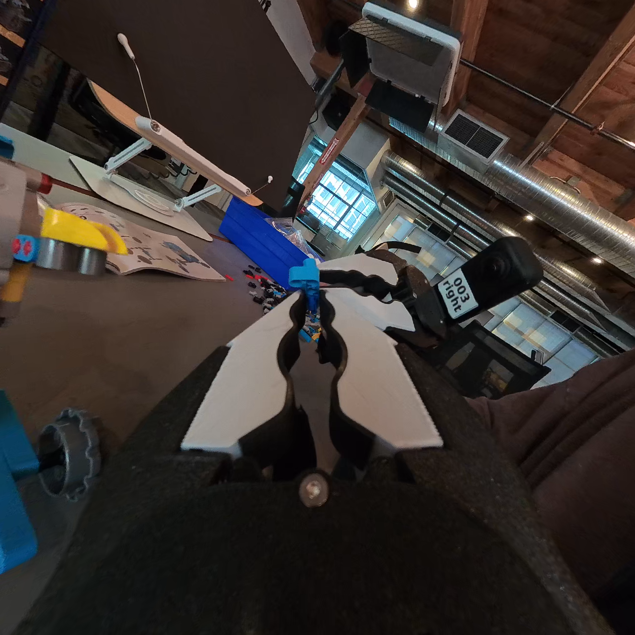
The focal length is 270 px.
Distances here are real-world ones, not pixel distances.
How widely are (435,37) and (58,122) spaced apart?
3145 millimetres

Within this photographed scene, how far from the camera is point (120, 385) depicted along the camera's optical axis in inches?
7.24

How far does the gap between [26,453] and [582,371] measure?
517mm

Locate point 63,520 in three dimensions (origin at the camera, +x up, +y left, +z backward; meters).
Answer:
(-0.089, 0.111, -0.117)

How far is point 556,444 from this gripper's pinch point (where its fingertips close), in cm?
34.5

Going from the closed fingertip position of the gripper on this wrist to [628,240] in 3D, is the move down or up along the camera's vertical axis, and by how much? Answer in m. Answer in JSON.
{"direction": "up", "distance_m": 0.775}

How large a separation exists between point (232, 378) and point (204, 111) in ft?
1.742

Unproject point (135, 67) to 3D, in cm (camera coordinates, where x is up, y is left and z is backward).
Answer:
(33.0, 24.0, -35.1)

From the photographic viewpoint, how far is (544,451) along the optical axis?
30.5cm

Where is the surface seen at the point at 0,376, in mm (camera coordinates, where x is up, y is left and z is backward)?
(-32, 172, -144)

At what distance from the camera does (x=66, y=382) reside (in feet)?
0.536

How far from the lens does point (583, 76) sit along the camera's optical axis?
7.075 feet

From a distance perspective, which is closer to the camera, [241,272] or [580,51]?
[241,272]

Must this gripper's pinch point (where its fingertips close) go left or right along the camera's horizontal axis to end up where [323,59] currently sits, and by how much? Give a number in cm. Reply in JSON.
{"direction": "right", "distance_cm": 10.5}

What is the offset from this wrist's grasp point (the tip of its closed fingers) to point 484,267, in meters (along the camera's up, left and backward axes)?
(0.028, -0.140, -0.071)

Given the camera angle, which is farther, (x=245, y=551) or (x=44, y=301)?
(x=44, y=301)

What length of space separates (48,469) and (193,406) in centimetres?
10.9

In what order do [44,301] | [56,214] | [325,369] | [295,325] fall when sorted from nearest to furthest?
[56,214], [295,325], [44,301], [325,369]

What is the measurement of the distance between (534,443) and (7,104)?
71.6 centimetres

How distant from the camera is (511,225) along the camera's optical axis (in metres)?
4.627

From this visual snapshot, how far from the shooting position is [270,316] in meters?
0.109

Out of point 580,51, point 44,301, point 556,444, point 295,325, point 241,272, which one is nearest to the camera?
point 295,325

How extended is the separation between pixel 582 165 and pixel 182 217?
4645 millimetres

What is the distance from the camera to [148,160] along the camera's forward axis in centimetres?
255.2

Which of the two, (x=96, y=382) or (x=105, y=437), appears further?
(x=96, y=382)

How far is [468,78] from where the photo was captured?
3135 millimetres

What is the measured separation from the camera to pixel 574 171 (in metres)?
3.270
